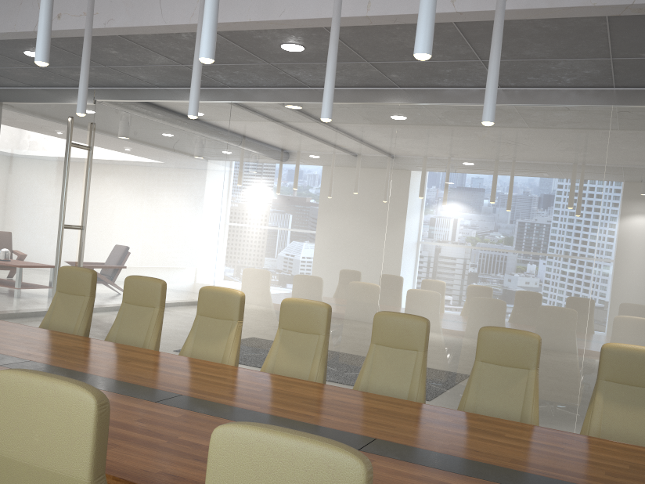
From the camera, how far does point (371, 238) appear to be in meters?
7.17

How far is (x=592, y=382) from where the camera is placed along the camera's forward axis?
6.25 m

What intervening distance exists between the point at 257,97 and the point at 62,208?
2.94 meters

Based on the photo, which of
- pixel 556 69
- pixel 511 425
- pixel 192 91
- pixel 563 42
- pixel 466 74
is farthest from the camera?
pixel 466 74

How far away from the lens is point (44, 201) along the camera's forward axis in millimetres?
9041

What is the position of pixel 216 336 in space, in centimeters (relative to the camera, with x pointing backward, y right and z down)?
(-576, -89, 79)

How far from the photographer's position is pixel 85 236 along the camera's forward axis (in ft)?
28.6

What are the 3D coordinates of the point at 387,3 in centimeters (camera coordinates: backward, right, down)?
(-489, 45, -166)

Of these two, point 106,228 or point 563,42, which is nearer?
point 563,42

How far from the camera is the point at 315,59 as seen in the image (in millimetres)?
6325

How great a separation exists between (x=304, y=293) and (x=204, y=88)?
2658 millimetres

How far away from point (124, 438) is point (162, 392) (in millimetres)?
942

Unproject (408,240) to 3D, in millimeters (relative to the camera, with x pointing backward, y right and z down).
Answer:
(-7009, 863, -11)

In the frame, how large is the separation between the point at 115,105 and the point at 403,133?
3.76m

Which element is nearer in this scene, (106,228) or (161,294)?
(161,294)

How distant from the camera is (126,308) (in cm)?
619

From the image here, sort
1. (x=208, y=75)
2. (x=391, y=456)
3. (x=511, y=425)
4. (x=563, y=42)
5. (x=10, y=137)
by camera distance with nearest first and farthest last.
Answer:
(x=391, y=456) < (x=511, y=425) < (x=563, y=42) < (x=208, y=75) < (x=10, y=137)

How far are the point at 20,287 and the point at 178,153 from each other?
2.99m

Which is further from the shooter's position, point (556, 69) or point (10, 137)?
point (10, 137)

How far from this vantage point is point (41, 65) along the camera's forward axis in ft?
11.6

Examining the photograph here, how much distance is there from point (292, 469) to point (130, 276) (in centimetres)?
486

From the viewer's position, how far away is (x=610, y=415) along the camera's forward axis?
4557mm

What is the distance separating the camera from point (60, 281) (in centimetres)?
654
